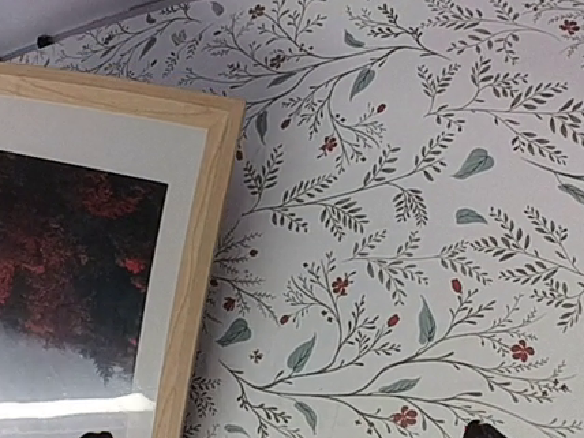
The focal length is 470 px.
true distance point (336, 239) to point (281, 94) - 14.4cm
depth at point (127, 347) - 31.3cm
depth at point (73, 239) - 31.4cm
depth reading for point (545, 329) - 26.8cm
point (281, 94) vs point (336, 239) closest - Point (336, 239)
depth to point (397, 60) - 36.3cm
